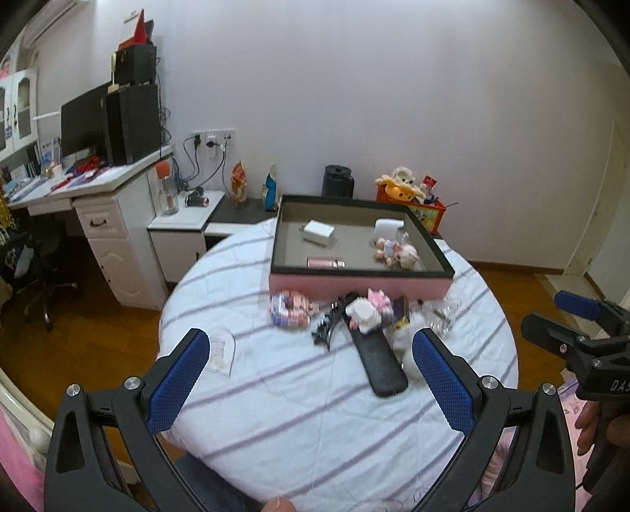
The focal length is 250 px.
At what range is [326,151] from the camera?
3.934 ft

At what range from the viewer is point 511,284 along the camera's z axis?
63.30 inches

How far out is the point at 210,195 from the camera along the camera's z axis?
123.7cm

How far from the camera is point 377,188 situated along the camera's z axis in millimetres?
1332

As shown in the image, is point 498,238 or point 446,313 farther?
point 498,238

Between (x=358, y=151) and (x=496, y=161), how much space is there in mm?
949

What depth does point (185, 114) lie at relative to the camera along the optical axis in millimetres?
1021

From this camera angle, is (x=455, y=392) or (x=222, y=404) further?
(x=222, y=404)

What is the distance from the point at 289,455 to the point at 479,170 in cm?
167.5

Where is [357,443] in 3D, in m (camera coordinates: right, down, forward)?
(0.044, 0.189, 0.192)

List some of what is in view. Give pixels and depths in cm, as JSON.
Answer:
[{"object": "white charger block", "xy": [319, 233], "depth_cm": 45.2}, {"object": "striped white tablecloth", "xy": [299, 408], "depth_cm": 22.2}, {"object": "rose-gold cylinder", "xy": [325, 262], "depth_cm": 34.9}, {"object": "pink block toy", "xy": [291, 310], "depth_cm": 31.1}]

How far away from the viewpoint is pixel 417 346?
0.103 metres

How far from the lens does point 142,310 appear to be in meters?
1.106

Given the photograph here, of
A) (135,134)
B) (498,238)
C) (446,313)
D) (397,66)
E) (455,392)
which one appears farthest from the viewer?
(498,238)

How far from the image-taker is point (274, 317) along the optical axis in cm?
30.4

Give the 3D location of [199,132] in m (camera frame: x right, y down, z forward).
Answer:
(-0.606, -0.658, 1.081)

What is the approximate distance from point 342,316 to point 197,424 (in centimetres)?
23.2

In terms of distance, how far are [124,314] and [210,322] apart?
4.033ft
